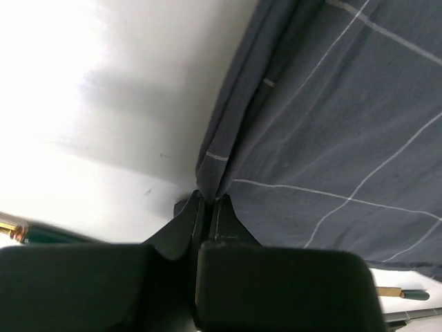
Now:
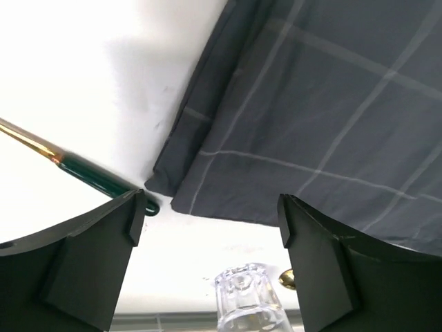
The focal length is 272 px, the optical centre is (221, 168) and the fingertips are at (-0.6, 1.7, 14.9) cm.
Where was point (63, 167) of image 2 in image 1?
[26, 243]
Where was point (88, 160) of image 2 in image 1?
[70, 231]
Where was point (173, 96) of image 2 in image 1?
[171, 160]
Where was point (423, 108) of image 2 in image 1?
out of view
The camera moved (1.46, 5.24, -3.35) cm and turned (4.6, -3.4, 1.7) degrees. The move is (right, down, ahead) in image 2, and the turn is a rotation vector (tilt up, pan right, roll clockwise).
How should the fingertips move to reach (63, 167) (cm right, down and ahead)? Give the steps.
Match in image 1: (26, 243)
Lens distortion: small
With the camera's turn undone = (26, 243) rotated by (-4.6, 3.4, -1.7) degrees = (47, 269)
Shift in y = 269 - 167 = 102 px
Pixels from centre = 269 - 168 = 101 px
Depth = (focal length * move down - pixels from centre * move ahead) / shift = (272 * 5.24 - 101 * (-3.35)) / 102 = (1425.28 - (-338.35)) / 102 = 1763.63 / 102 = 17.3 cm
Right of the camera = (x - centre x) * depth / focal length = (63 - 221) * 17.3 / 272 = -10.0 cm
Down from the camera = (y - centre y) * depth / focal length = (167 - 168) * 17.3 / 272 = -0.1 cm
From the fingertips = (right, down, depth) - fingertips = (-10.0, -0.1, 17.3) - (-0.6, 1.7, 14.9) = (-9.4, -1.8, 2.4) cm
Is that point where the fingertips would close? no
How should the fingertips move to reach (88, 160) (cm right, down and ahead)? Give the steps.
Match in image 1: (70, 231)
Lens distortion: small
With the camera's turn undone = (70, 231) rotated by (-4.6, 3.4, -1.7) degrees = (90, 256)
Shift in y = 256 - 160 = 96 px
Pixels from centre = 256 - 168 = 88 px
Depth = (focal length * move down - pixels from centre * move ahead) / shift = (272 * 5.24 - 88 * (-3.35)) / 96 = (1425.28 - (-294.8)) / 96 = 1720.08 / 96 = 17.9 cm
Right of the camera = (x - centre x) * depth / focal length = (88 - 221) * 17.9 / 272 = -8.8 cm
Down from the camera = (y - centre y) * depth / focal length = (160 - 168) * 17.9 / 272 = -0.5 cm
From the fingertips = (right, down, depth) - fingertips = (-8.8, -0.5, 17.9) - (-0.6, 1.7, 14.9) = (-8.2, -2.2, 3.0) cm
Is that point where the fingertips would close? no
